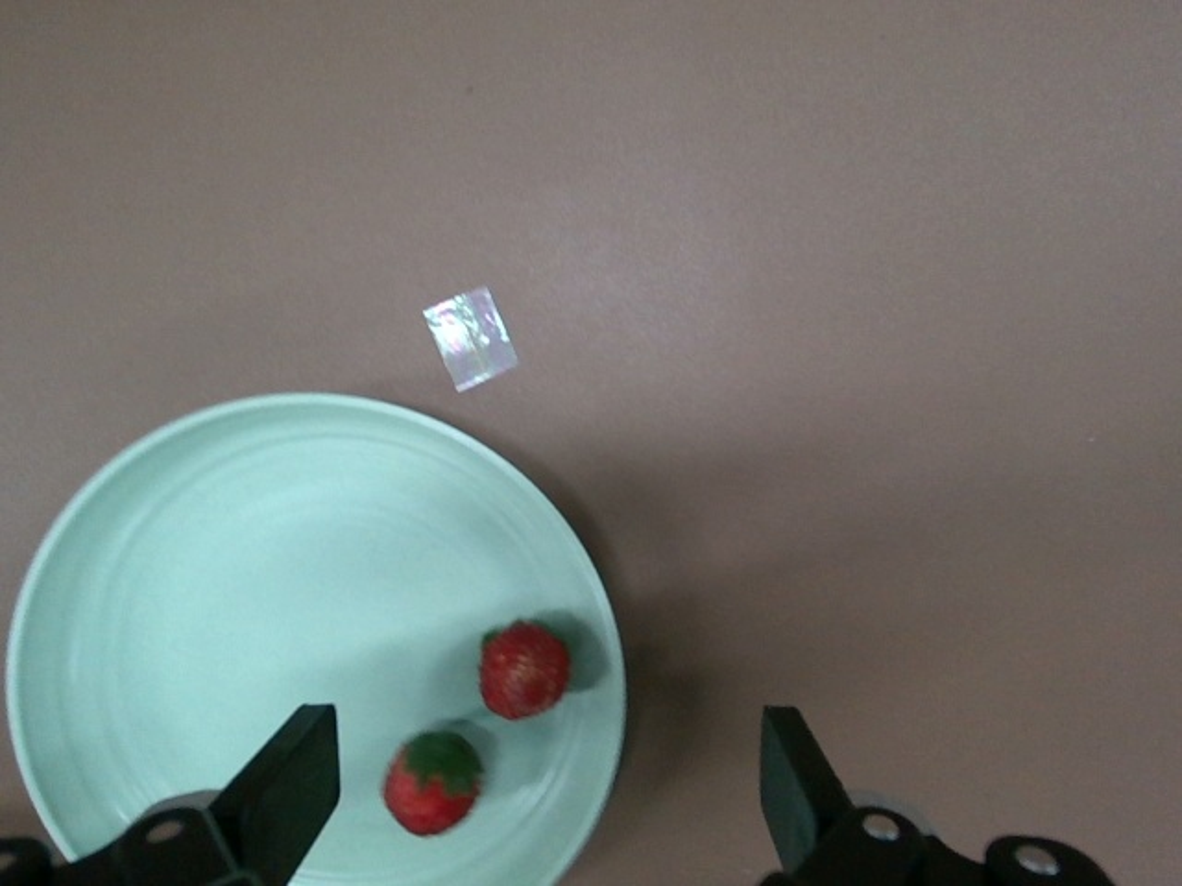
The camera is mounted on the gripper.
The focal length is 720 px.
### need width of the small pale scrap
approximately 2.4 cm

